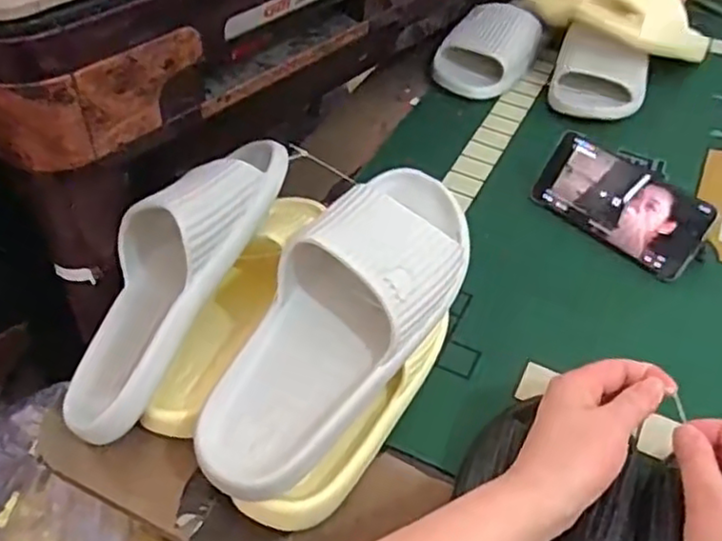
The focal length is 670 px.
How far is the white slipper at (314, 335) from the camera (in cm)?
45.2
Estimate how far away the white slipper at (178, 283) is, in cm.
49.8
